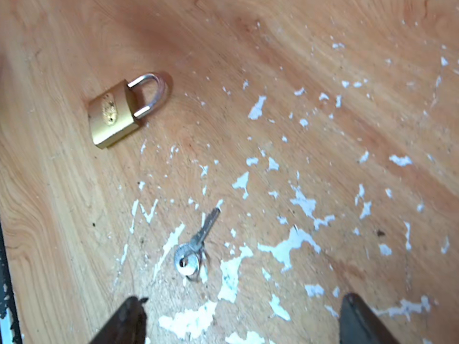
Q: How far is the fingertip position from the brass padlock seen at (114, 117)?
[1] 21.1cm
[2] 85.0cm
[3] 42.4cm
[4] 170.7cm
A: 1
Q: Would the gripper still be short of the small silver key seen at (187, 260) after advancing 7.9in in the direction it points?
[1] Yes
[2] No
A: 2
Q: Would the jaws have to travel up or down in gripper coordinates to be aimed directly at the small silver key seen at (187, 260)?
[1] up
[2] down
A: 2
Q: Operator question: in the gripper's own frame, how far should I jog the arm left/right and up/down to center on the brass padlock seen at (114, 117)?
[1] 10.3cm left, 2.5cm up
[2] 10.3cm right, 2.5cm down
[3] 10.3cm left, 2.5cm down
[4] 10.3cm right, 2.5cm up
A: 3
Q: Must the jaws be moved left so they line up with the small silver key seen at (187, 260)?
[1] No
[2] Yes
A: 2
